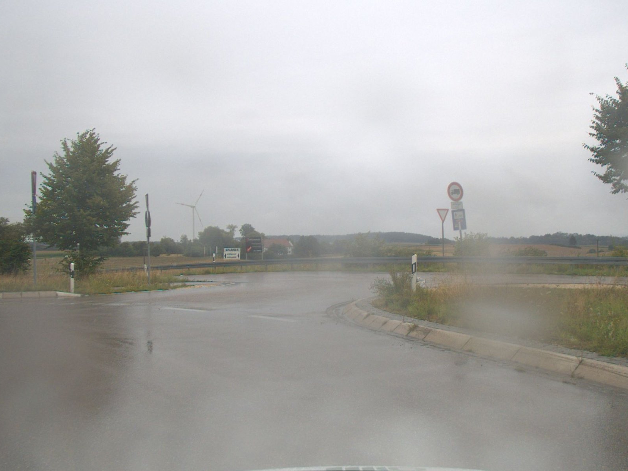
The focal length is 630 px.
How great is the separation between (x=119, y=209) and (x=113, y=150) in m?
2.95

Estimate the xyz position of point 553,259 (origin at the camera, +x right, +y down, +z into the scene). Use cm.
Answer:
(1107, 105, 2881)

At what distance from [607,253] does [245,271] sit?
22404mm

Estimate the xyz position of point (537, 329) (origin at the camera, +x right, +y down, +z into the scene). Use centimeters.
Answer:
(313, 125, 873)

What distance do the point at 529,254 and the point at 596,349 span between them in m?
25.9

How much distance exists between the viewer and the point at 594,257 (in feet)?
90.3

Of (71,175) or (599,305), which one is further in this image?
(71,175)

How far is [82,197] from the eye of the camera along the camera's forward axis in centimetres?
2858

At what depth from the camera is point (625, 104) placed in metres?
15.0

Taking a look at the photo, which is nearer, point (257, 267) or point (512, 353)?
point (512, 353)

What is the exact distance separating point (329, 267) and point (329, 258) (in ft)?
1.62

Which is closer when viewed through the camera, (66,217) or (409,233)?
(409,233)

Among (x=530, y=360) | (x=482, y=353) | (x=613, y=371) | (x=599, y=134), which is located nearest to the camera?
(x=613, y=371)

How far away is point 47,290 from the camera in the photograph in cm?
2141

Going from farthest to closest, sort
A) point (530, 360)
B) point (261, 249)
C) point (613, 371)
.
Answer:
point (261, 249)
point (530, 360)
point (613, 371)

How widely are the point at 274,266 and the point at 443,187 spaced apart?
22888 mm

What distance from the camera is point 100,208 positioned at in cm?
2797

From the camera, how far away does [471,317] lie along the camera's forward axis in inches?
388

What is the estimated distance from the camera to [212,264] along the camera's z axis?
43.4 meters

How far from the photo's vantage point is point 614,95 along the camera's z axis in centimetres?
1542

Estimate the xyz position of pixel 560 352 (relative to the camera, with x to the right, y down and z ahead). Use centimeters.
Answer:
(295, 134, 747)

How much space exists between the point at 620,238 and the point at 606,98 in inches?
676

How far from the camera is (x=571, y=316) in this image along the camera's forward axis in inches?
361
